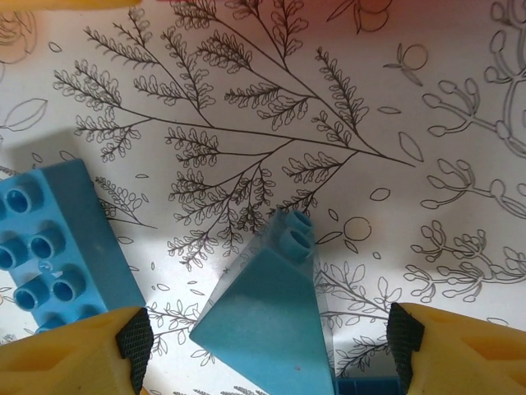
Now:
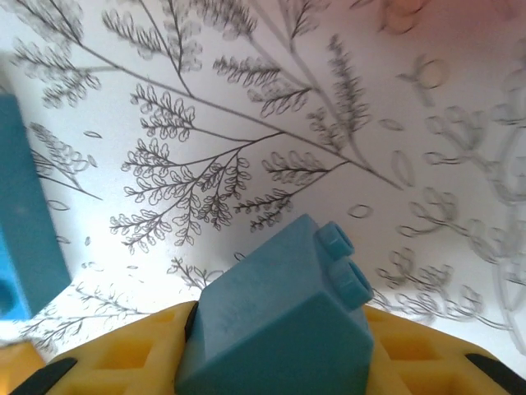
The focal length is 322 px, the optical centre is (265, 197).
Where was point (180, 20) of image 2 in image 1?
[191, 69]
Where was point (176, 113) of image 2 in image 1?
[202, 143]
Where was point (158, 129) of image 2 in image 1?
[191, 160]
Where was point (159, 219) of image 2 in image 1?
[206, 236]
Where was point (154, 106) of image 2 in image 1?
[184, 142]
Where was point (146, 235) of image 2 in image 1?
[198, 252]
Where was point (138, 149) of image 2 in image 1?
[178, 180]
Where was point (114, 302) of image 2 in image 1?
[183, 316]
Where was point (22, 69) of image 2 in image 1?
[83, 137]
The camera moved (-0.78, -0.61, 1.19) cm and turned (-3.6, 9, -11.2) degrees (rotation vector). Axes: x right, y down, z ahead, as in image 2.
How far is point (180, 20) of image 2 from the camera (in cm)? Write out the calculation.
Same point in image 1: (191, 69)
Lens distortion: small
Corrected for the turn = (191, 69) rotated by (3.6, -9, 11.2) degrees = (164, 20)
Disparity in x = 164 - 180 = -16 px
Pixels from centre = 164 - 265 = -101 px
Depth = (focal length * move right - pixels from centre * move ahead) / disparity = (322 * (-0.78) - (-101) * 1.19) / (-16) = (-251.16 - (-120.19)) / (-16) = -130.97 / (-16) = 8.2 cm
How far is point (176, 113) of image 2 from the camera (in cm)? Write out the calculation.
Same point in image 1: (202, 143)
Lens distortion: small
Corrected for the turn = (202, 143) rotated by (3.6, -9, 11.2) degrees = (161, 102)
Disparity in x = 161 - 176 = -15 px
Pixels from centre = 161 - 265 = -104 px
Depth = (focal length * move right - pixels from centre * move ahead) / disparity = (322 * (-0.78) - (-104) * 1.19) / (-15) = (-251.16 - (-123.76)) / (-15) = -127.4 / (-15) = 8.5 cm
